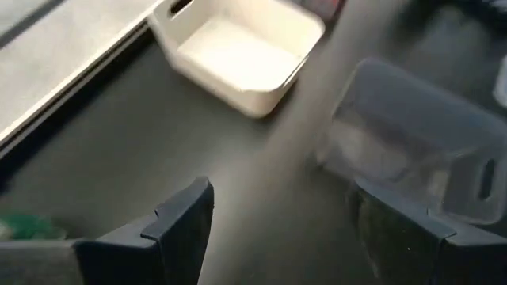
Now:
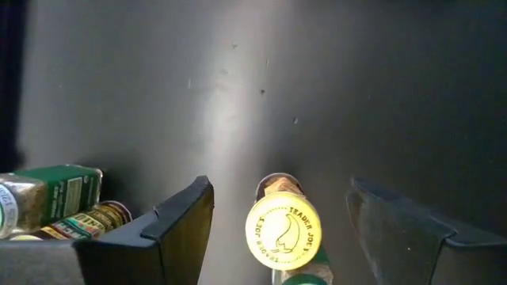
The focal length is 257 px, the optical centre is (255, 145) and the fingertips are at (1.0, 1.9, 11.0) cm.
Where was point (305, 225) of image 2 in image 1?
out of view
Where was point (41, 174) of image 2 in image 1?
[12, 219]
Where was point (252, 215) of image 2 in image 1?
out of view
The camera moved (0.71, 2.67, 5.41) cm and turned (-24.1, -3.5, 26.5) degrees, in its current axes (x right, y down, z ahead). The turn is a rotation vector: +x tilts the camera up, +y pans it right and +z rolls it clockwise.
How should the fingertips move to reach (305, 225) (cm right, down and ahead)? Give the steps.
In image 1: out of view, so can't triangulate
Depth by eye ~ 15.4 cm
Right of the camera = (x - centre x) * depth / focal length = (305 - 255) * 15.4 / 257 = 3.0 cm
Down from the camera = (y - centre y) * depth / focal length = (225 - 145) * 15.4 / 257 = 4.8 cm
Offset = (right, down, depth) - fingertips = (3.0, 4.8, 15.4) - (1.0, 1.9, 11.0) = (2.0, 2.9, 4.4) cm
Is that point where the fingertips would close? no
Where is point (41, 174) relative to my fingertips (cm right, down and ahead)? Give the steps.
In image 1: (12, 219)
Lens distortion: small
Without the rotation = (12, 219) rotated by (24.1, 3.5, -26.5) degrees = (88, 194)
Parallax in x = 88 - 41 = 47 px
Pixels from centre = 88 - 255 = -167 px
Depth = (focal length * move right - pixels from centre * move ahead) / parallax = (257 * 0.71 - (-167) * 5.41) / 47 = (182.47 - (-903.47)) / 47 = 1085.94 / 47 = 23.1 cm
Right of the camera ~ -19.5 cm
Down from the camera ~ 2.7 cm
Offset = (right, down, depth) - fingertips = (-19.5, 2.7, 23.1) - (1.0, 1.9, 11.0) = (-20.5, 0.8, 12.1) cm
Is that point where the fingertips would close? no
